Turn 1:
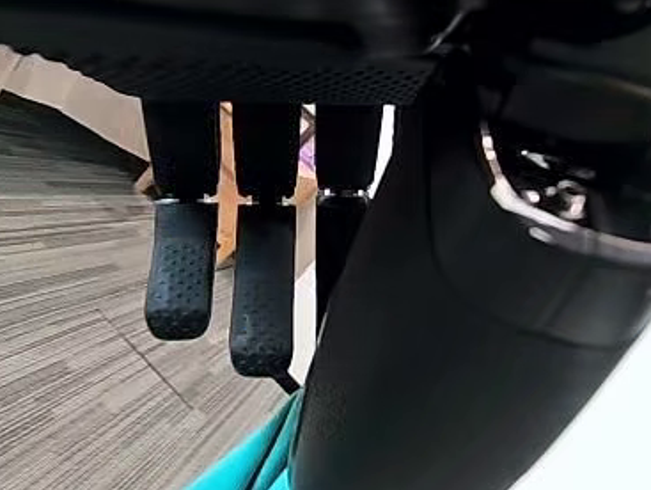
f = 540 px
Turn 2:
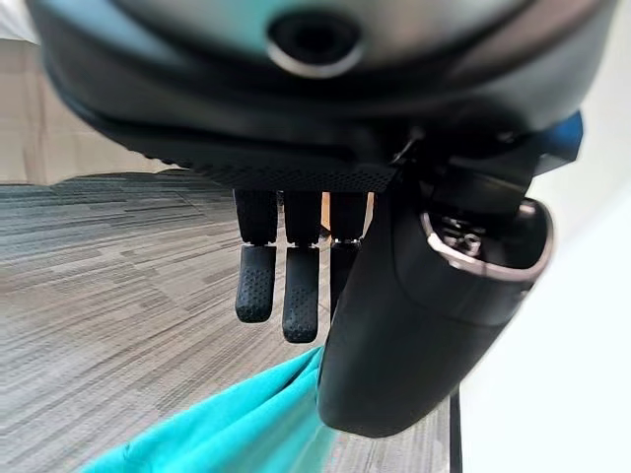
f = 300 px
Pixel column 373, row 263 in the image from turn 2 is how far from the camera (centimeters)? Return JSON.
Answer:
{"estimate_cm": 6.2}
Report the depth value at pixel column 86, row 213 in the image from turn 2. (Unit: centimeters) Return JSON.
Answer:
{"estimate_cm": 87.4}
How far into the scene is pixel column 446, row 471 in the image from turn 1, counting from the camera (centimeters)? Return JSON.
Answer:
{"estimate_cm": 7.2}
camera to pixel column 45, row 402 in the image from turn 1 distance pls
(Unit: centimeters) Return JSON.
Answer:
{"estimate_cm": 79.5}
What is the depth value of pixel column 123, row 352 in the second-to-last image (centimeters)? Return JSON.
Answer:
{"estimate_cm": 98.7}
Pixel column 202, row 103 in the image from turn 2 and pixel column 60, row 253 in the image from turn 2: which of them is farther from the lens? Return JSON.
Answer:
{"estimate": "pixel column 60, row 253 in the image from turn 2"}
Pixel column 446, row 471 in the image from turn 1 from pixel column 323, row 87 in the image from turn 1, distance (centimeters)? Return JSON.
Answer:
{"estimate_cm": 5.4}
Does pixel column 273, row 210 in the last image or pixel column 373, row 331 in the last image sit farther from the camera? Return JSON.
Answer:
{"estimate": "pixel column 273, row 210 in the last image"}
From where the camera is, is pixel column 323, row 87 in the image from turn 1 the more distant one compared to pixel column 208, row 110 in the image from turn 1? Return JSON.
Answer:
{"estimate": false}
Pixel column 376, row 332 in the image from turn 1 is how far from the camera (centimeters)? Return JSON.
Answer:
{"estimate_cm": 6.6}
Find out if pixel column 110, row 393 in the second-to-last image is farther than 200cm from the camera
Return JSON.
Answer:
{"estimate": false}
